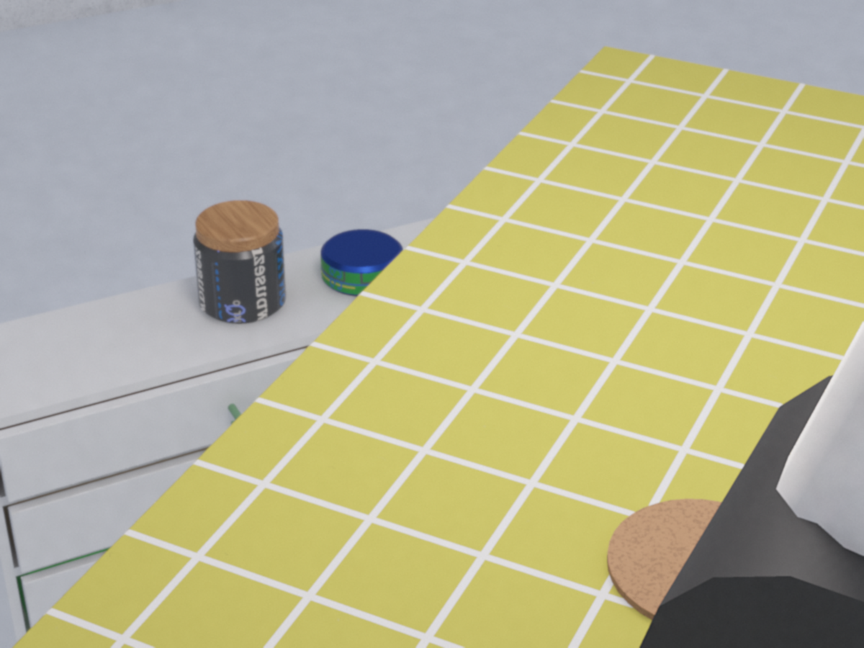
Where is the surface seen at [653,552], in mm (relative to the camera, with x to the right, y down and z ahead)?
(101, 104, 702)

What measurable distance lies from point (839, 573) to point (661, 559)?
265mm

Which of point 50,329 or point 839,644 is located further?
point 50,329

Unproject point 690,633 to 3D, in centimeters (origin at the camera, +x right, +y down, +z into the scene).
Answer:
(7.8, 9.3, 46.4)

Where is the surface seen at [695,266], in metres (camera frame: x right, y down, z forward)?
(0.157, -0.034, 0.920)

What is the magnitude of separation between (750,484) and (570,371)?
0.334m

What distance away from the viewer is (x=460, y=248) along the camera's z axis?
3.073 ft

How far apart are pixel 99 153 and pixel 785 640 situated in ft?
8.160

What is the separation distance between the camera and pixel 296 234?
2560mm

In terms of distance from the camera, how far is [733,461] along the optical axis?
30.12 inches

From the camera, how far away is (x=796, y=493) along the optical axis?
0.464 meters

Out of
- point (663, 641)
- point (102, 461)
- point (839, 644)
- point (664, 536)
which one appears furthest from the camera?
point (102, 461)

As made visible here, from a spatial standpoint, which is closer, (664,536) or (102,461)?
(664,536)

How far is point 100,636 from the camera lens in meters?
0.661

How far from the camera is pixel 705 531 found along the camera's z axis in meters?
0.492

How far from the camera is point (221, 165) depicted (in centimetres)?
276.4

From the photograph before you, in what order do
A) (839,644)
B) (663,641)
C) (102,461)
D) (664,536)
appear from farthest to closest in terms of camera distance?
1. (102,461)
2. (664,536)
3. (663,641)
4. (839,644)

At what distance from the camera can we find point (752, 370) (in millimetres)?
831

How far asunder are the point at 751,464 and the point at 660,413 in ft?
0.922

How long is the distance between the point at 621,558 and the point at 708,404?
5.40 inches

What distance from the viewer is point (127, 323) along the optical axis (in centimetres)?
151.9

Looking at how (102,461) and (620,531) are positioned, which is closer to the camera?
(620,531)
